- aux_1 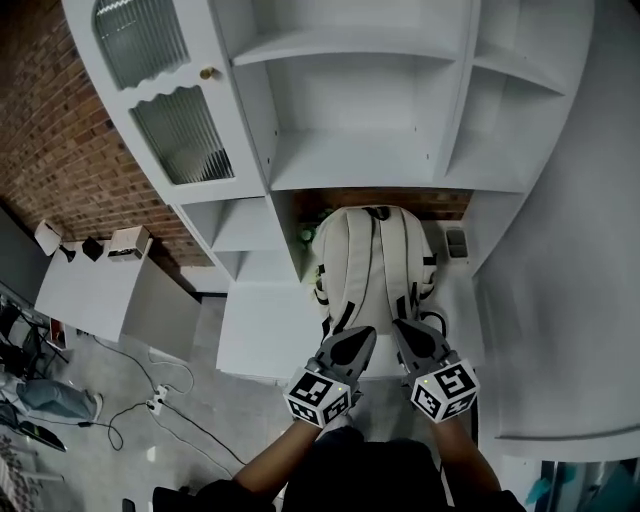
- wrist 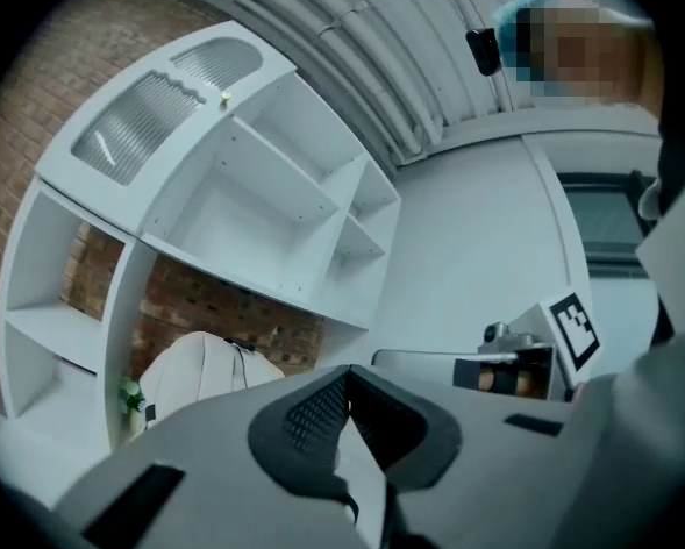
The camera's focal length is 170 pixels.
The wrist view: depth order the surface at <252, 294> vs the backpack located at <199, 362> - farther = The surface at <252, 294>
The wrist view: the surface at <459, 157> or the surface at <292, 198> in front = The surface at <292, 198>
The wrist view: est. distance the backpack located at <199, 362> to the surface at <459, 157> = 174.6 cm
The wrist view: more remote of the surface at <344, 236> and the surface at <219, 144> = The surface at <344, 236>
